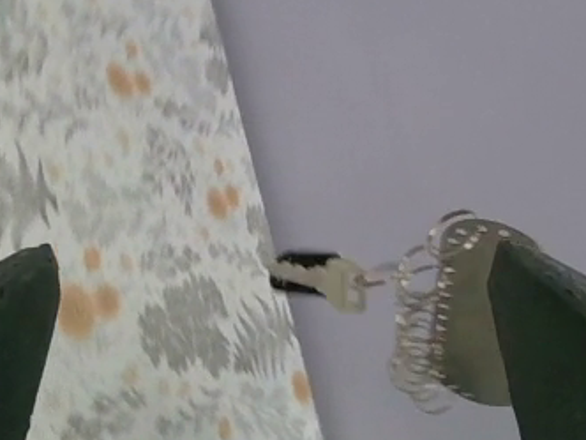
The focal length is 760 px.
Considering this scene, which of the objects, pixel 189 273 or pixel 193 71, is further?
pixel 193 71

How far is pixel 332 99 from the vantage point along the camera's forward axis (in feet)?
3.13

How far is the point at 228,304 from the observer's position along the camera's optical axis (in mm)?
823

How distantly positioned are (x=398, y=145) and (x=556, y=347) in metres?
0.81

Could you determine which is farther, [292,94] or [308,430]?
[292,94]

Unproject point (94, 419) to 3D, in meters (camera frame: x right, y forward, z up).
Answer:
(-0.155, 0.602, -0.155)

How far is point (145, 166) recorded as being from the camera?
764 mm

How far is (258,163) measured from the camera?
3.263ft

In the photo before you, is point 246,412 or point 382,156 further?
point 382,156

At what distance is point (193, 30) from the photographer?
94.4 centimetres

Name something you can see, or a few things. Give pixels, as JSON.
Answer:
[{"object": "dark-headed key", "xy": [320, 274]}, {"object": "plate", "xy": [470, 299]}]

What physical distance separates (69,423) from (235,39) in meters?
0.60

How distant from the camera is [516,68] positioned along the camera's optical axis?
2.801 feet

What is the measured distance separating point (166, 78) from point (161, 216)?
18.0 centimetres

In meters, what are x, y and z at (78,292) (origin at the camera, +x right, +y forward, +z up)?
(-0.176, 0.626, -0.058)

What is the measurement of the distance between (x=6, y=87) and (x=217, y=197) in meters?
0.30

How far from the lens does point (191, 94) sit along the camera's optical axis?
88.8 cm

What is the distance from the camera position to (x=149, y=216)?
0.74 metres
